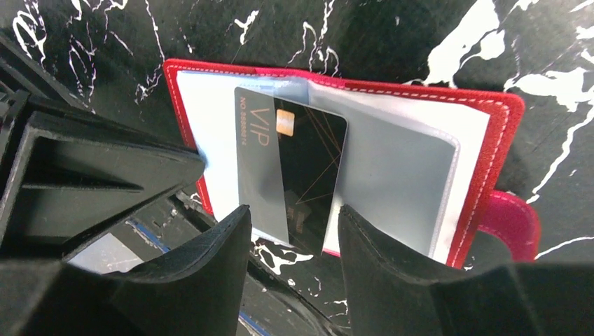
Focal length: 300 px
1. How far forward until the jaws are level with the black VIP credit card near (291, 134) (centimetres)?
1.8 cm
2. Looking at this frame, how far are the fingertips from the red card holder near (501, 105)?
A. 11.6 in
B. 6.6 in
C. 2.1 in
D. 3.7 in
D.
